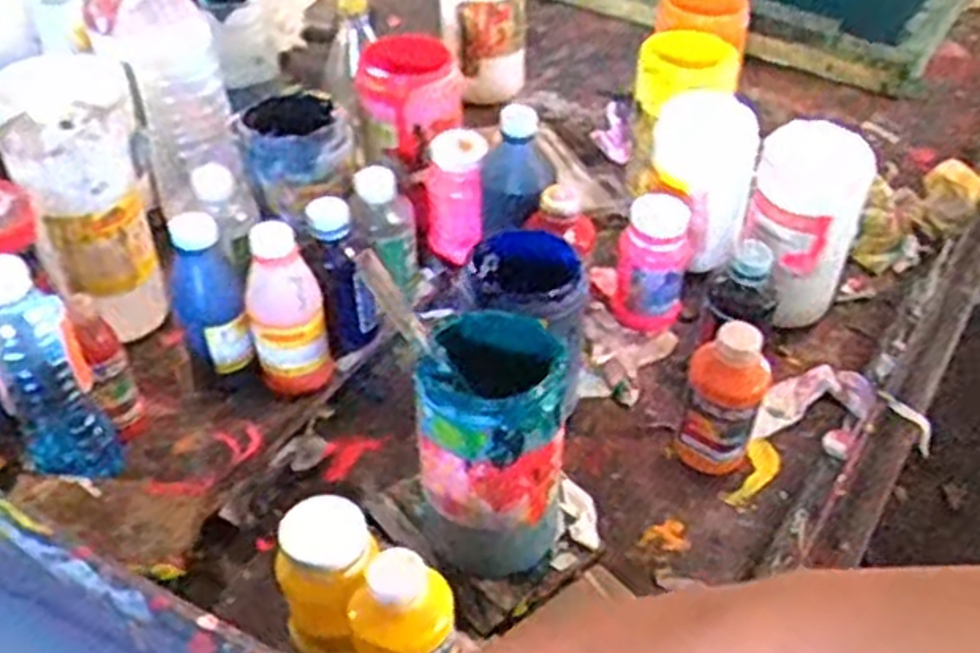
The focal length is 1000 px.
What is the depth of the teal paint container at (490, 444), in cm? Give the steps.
Edge pixels: (490, 309), (490, 578)
True span ≈ 17.9 cm
Span in the image = 578 - 309 = 269 px
Depth = focal length · true span / span in the image = 1000 · 17.9 / 269 = 66.5 cm
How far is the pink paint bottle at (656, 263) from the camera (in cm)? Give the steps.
Edge pixels: (664, 193), (640, 333)
True span ≈ 12.6 cm
Span in the image = √((664 - 640)² + (333 - 193)²) = 142 px
Depth = focal length · true span / span in the image = 1000 · 12.6 / 142 = 88.7 cm
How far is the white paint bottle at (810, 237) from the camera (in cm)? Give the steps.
Edge pixels: (841, 124), (774, 325)
True span ≈ 19.0 cm
Span in the image = √((841 - 774)² + (325 - 124)²) = 212 px
Depth = focal length · true span / span in the image = 1000 · 19.0 / 212 = 89.6 cm
